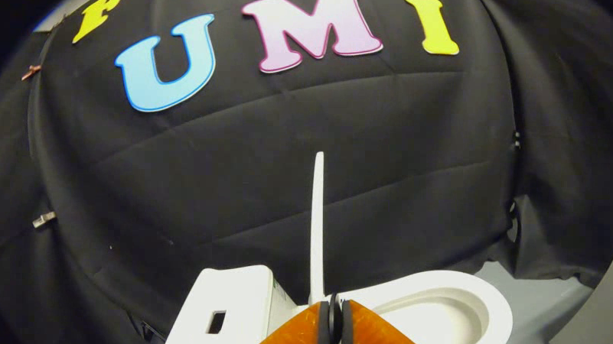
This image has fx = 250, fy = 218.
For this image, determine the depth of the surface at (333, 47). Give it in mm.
About 624 mm.
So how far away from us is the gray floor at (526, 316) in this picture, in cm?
About 47.7 cm.
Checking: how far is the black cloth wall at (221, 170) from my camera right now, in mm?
About 660 mm.
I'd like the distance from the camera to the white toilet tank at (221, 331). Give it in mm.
About 322 mm.
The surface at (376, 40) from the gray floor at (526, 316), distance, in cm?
About 119.6 cm.
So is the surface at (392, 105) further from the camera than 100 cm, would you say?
No.
